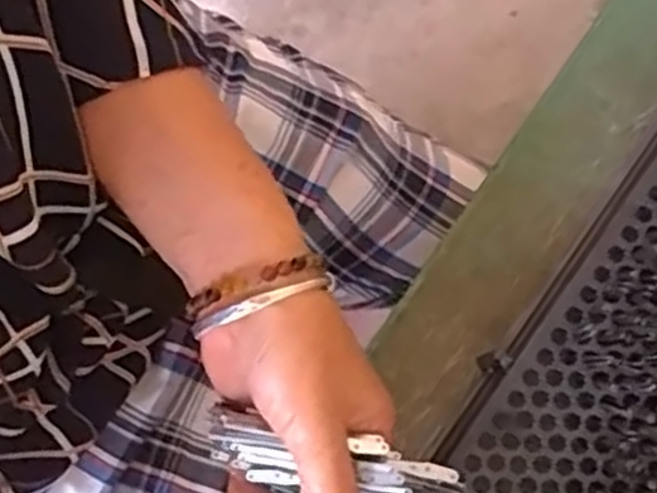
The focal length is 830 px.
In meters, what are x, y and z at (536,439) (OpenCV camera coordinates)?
(0.094, 0.087, 0.368)

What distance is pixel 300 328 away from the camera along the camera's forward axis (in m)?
0.313

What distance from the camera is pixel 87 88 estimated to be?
1.112ft

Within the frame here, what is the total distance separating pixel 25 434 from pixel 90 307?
0.219 ft

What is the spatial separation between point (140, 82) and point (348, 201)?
22.3 cm

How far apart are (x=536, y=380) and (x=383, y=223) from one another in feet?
0.656

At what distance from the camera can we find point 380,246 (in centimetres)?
54.8

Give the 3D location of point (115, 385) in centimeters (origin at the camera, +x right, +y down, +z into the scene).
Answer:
(-11.0, 7.2, 43.2)

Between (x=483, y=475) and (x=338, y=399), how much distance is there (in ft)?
0.297

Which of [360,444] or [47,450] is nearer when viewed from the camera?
[360,444]

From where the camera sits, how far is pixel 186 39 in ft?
1.142

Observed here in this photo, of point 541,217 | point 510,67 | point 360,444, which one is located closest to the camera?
point 360,444

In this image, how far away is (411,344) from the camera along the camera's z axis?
44.0 centimetres

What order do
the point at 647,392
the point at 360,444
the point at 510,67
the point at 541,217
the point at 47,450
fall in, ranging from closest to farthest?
the point at 360,444
the point at 647,392
the point at 47,450
the point at 541,217
the point at 510,67

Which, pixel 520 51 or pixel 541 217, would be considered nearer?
pixel 541 217

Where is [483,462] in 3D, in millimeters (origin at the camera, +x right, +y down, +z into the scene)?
(70, 97, 365)

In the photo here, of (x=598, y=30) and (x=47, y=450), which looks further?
(x=598, y=30)

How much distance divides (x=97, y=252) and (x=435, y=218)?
0.238 metres

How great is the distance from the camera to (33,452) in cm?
40.0

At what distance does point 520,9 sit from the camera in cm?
110.1

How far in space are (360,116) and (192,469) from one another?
0.793 feet

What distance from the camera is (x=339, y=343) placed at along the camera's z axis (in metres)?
0.322

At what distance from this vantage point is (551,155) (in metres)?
0.460
